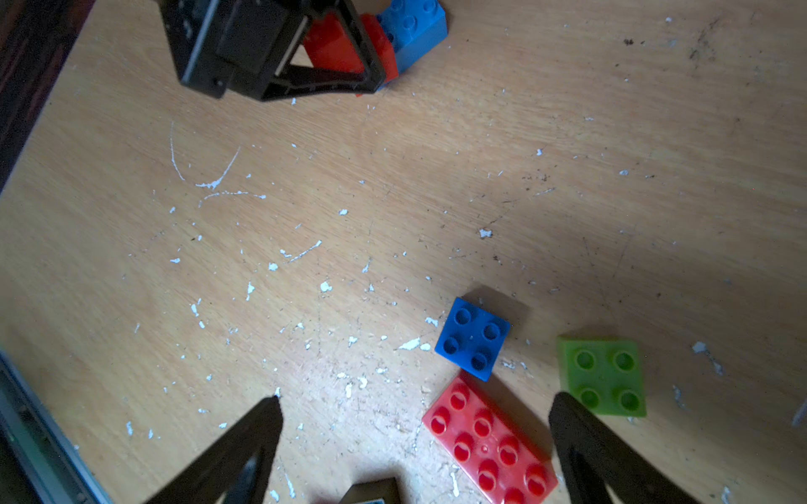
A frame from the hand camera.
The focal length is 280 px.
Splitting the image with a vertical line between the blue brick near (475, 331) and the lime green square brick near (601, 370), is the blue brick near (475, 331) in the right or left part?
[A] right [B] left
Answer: B
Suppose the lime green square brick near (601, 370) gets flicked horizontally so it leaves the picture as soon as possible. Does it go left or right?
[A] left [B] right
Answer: B
